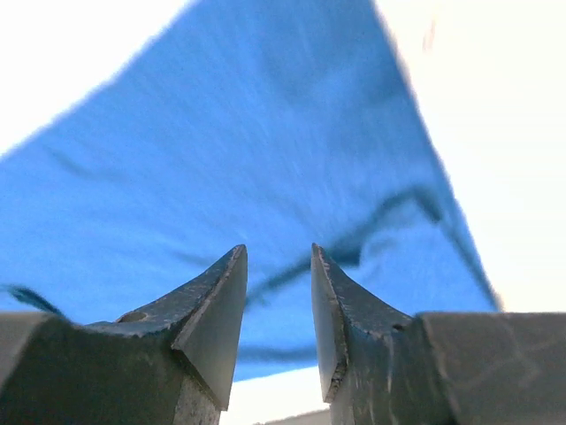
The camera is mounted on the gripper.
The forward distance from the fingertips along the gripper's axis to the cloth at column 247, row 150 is 8 cm.
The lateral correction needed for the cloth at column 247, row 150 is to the left.
